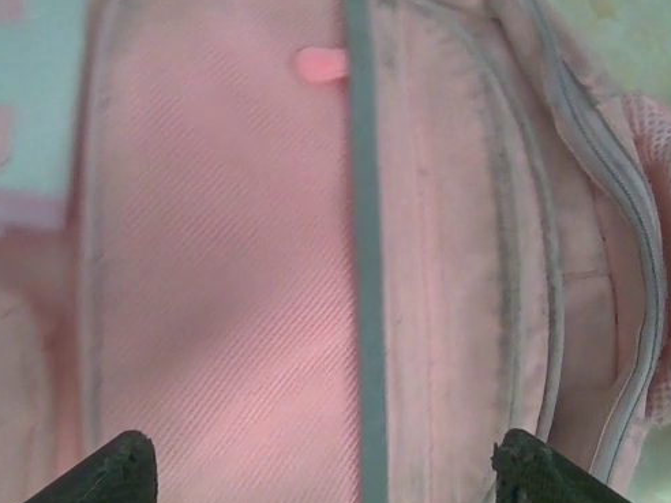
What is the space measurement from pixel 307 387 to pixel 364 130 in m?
0.092

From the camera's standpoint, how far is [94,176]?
0.173 meters

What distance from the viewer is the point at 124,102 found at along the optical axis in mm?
181

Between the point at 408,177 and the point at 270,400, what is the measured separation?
91 mm

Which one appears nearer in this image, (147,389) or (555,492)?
(555,492)

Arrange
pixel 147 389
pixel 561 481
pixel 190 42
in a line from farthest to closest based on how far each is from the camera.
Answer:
pixel 190 42, pixel 147 389, pixel 561 481

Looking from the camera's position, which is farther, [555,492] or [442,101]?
[442,101]

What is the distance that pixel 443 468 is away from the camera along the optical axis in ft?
0.595

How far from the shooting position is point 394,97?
0.199 metres

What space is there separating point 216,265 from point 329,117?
68 millimetres

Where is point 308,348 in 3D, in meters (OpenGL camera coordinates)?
(-0.009, -0.032, -0.176)

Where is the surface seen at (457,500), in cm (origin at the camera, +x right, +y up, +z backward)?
(4.2, -8.6, -18.2)

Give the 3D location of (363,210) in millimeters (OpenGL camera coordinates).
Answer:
(10, 14, -188)

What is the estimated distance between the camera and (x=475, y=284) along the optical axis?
0.633 feet

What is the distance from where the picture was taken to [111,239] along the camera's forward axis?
0.554 ft

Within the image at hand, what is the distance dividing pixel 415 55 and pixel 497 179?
0.056m

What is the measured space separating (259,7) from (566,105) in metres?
0.118

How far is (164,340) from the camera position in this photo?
0.540ft

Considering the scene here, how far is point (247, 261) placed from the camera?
176 mm

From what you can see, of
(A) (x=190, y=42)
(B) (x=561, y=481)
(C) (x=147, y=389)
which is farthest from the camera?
(A) (x=190, y=42)

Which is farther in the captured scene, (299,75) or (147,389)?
(299,75)

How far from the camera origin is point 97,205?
6.72 inches

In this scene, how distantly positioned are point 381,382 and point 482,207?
0.240 ft
